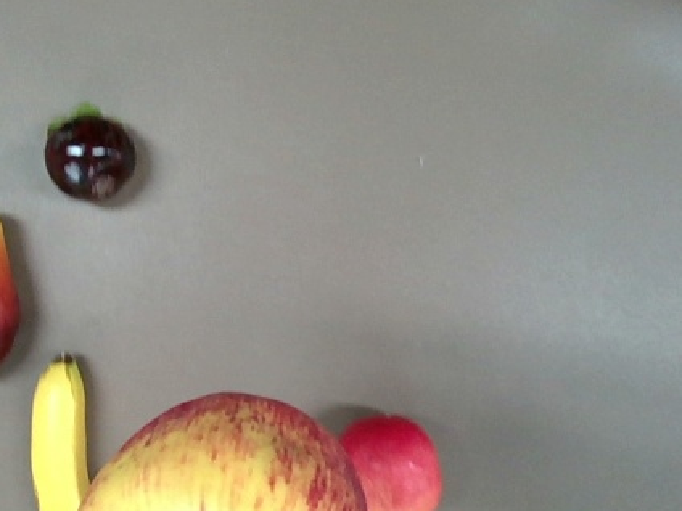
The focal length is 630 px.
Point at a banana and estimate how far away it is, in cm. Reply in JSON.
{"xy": [58, 402], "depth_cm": 43.9}
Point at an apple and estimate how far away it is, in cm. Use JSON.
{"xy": [394, 458], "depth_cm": 40.8}
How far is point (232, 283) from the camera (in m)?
0.464
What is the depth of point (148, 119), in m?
0.453
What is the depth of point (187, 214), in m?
0.460
